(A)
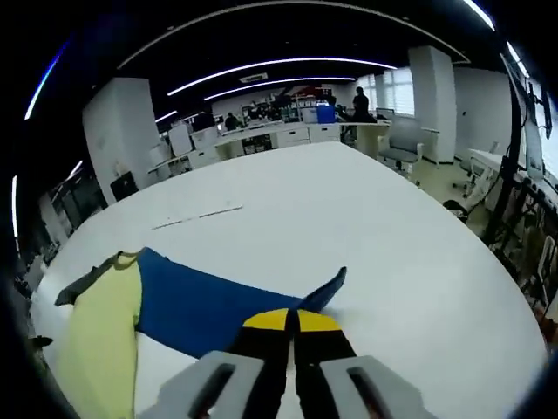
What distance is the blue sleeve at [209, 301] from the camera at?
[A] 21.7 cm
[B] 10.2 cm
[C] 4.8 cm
A
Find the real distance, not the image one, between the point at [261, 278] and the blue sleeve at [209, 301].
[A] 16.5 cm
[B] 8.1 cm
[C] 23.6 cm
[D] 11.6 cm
B
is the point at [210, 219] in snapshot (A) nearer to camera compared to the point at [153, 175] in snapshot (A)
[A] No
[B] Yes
B
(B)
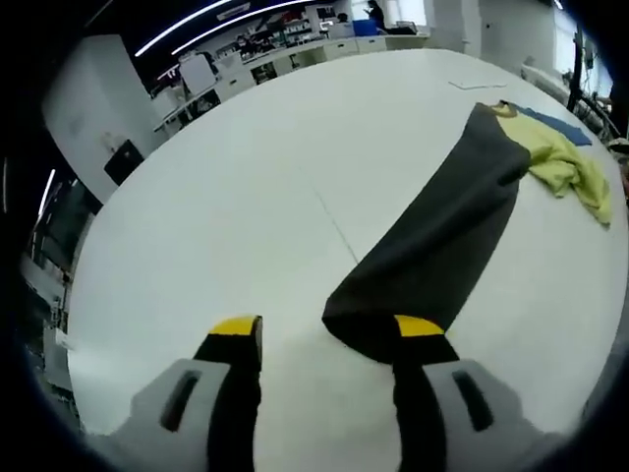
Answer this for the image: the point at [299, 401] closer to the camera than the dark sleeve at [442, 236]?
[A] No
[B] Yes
B
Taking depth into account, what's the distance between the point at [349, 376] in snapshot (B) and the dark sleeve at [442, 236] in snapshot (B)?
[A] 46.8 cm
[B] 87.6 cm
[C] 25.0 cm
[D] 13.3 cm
D
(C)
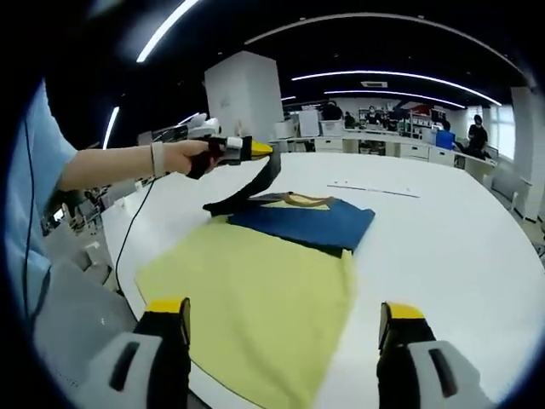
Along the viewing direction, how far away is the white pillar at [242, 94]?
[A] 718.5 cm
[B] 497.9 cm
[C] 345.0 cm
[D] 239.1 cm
D
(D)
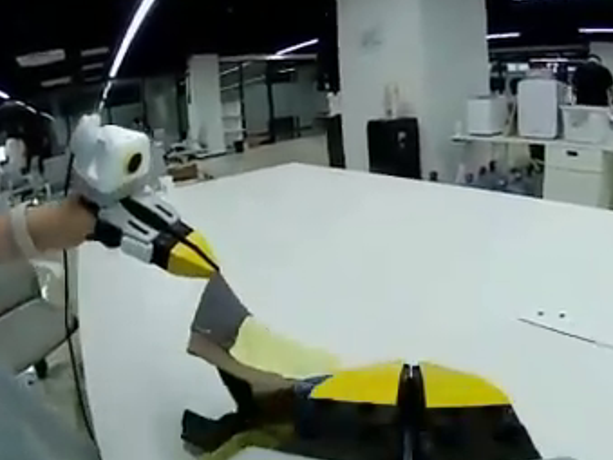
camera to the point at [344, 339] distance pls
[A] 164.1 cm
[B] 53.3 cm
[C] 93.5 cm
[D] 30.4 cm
B
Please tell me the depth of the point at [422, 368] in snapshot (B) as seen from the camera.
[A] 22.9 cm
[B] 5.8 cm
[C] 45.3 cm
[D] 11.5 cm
B
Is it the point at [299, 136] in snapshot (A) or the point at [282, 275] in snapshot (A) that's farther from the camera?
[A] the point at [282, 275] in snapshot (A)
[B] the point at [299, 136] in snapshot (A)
B
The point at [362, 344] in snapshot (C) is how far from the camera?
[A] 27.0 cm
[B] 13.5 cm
B
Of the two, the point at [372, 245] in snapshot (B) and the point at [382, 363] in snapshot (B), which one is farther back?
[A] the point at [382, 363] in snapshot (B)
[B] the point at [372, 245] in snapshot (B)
B
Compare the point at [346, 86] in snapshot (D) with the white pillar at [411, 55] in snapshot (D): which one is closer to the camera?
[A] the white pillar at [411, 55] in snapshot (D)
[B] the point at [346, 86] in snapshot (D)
A
